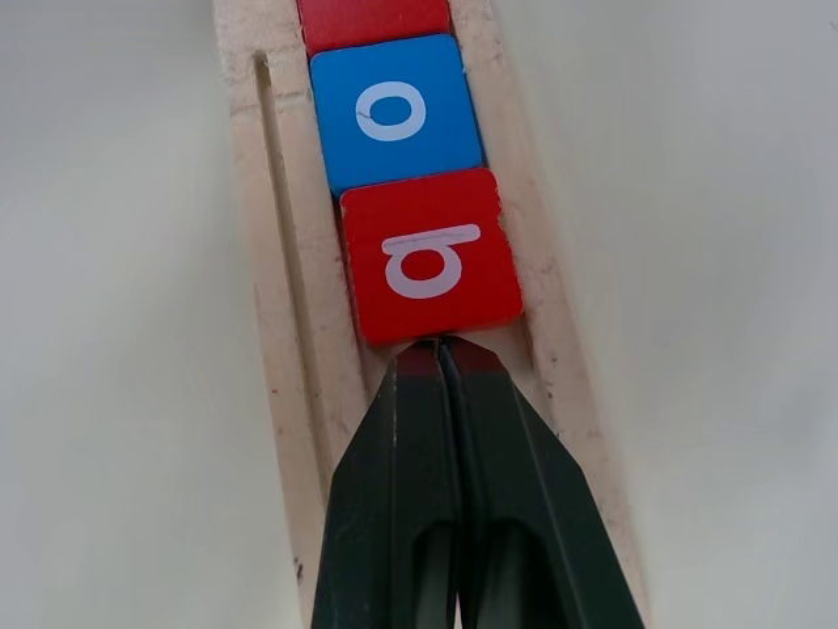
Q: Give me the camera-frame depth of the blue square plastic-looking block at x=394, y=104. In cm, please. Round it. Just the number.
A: 10
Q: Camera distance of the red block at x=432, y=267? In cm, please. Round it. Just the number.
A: 9
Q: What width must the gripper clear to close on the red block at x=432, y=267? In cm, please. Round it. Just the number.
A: 3
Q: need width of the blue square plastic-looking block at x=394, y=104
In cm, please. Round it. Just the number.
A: 3
